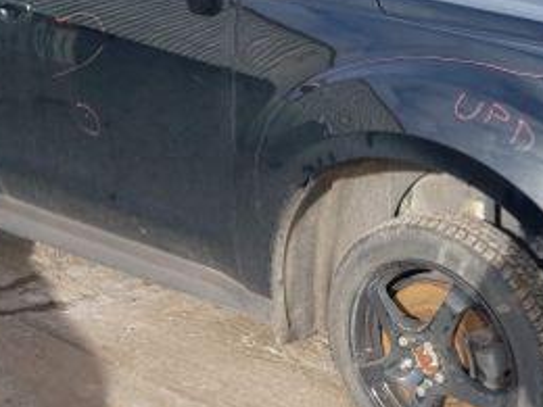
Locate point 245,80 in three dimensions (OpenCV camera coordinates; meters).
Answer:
(-0.07, -0.35, 3.05)

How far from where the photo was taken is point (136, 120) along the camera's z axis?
3369 millimetres

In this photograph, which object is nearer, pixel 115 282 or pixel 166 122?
pixel 166 122

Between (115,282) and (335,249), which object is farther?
(115,282)

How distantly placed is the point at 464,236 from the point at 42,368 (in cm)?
170

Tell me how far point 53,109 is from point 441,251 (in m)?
1.51

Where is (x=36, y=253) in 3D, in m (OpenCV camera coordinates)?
(-1.01, 0.21, 4.76)

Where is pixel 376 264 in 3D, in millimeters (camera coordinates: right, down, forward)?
(290, 166, 2926)

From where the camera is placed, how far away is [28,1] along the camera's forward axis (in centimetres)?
360

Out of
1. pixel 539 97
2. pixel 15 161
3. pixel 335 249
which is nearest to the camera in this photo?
pixel 539 97

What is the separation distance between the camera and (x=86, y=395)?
3564mm

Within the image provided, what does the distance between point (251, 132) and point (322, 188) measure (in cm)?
26

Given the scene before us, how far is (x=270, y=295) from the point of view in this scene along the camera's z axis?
3.22 meters

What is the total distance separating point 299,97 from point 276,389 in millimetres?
1105

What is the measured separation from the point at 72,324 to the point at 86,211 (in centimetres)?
58

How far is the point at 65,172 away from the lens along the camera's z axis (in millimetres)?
3673

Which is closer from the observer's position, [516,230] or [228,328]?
[516,230]

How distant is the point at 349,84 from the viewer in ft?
9.19

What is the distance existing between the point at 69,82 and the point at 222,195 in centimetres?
70

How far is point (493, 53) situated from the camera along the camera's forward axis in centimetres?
260

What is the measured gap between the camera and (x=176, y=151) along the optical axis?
130 inches

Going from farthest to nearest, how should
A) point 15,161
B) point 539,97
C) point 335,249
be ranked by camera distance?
point 15,161, point 335,249, point 539,97

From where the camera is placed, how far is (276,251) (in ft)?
10.3
